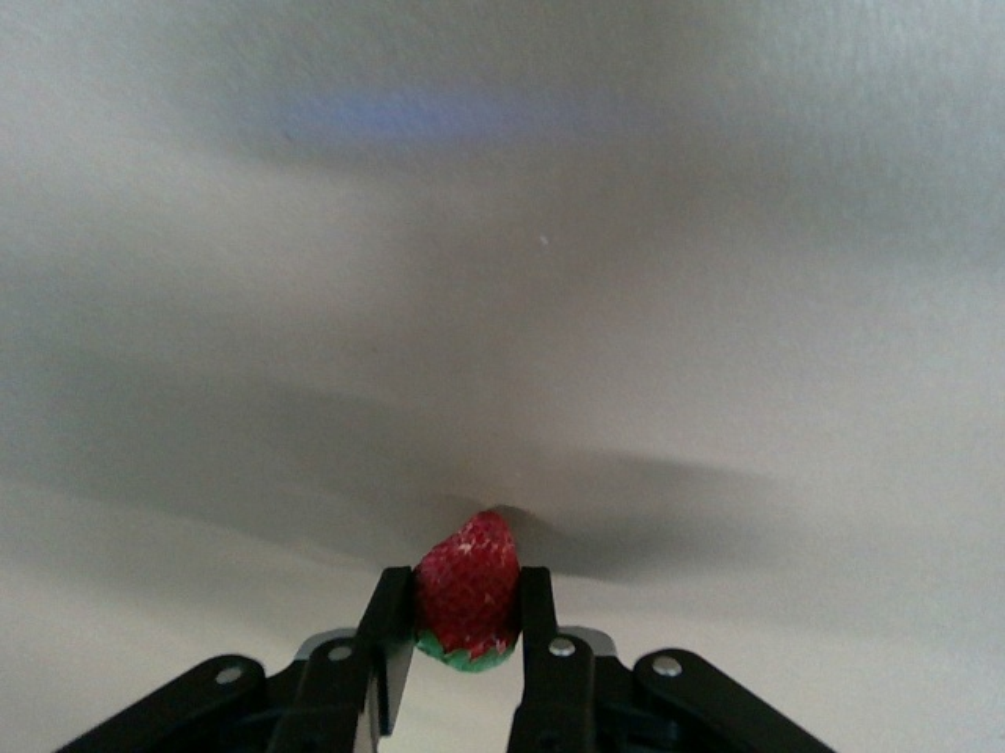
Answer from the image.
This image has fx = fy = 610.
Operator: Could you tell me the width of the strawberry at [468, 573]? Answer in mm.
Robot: 25 mm
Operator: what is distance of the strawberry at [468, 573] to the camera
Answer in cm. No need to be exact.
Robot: It's 14 cm away.
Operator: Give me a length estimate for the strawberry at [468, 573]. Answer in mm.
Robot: It measures roughly 34 mm.
